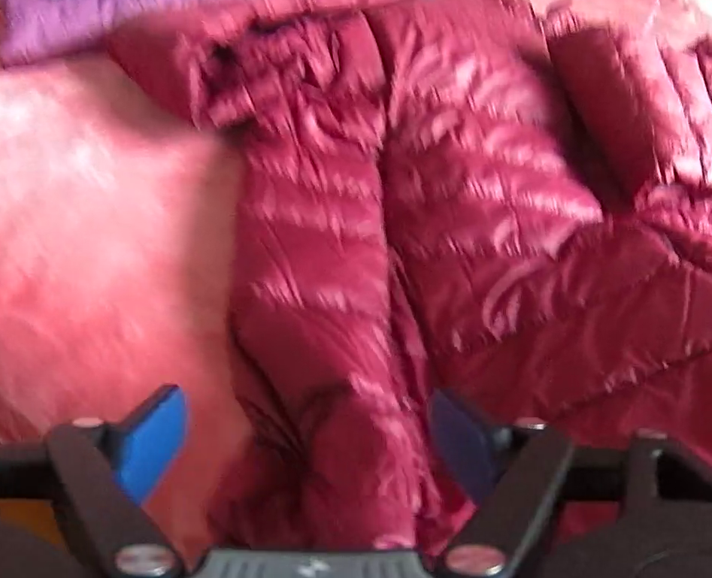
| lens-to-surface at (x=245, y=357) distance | 240 mm |
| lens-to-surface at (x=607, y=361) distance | 234 mm |
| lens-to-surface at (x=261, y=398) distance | 226 mm |
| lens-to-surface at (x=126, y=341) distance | 245 mm |
